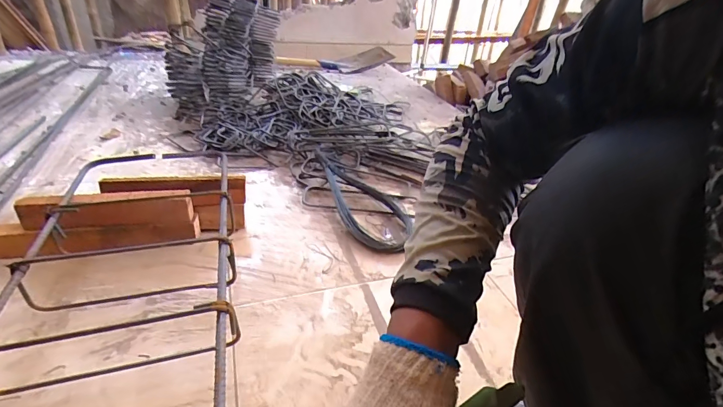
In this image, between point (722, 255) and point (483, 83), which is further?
point (483, 83)

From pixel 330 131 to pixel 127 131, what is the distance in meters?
0.656

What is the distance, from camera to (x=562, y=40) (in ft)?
0.888

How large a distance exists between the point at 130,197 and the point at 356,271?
1.482 feet

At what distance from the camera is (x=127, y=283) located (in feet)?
2.326

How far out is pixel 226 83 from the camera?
143.6 centimetres

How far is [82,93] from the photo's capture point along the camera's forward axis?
1512 millimetres

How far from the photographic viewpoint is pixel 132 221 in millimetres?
760

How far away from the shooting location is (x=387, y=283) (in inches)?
29.70

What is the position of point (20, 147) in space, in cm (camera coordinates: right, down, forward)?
(-99.6, -16.3, 112.5)

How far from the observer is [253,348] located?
2.007ft

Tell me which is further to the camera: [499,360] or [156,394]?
[499,360]

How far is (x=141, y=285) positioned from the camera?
70.6 centimetres

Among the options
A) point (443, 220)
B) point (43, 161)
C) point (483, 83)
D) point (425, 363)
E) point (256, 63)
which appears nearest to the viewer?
point (425, 363)

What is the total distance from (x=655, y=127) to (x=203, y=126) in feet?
4.165

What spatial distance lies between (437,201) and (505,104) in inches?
3.94

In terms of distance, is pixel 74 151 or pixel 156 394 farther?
pixel 74 151

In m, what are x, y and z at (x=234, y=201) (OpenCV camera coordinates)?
(-0.273, -0.004, 0.827)

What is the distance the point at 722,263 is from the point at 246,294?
659mm

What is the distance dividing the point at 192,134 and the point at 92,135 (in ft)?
1.001

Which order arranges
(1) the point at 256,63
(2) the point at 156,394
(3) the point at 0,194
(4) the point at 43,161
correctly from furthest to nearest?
(1) the point at 256,63
(4) the point at 43,161
(3) the point at 0,194
(2) the point at 156,394

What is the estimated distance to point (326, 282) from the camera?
747mm

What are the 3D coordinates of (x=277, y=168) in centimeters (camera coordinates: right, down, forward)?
(-24.1, -9.9, 110.5)
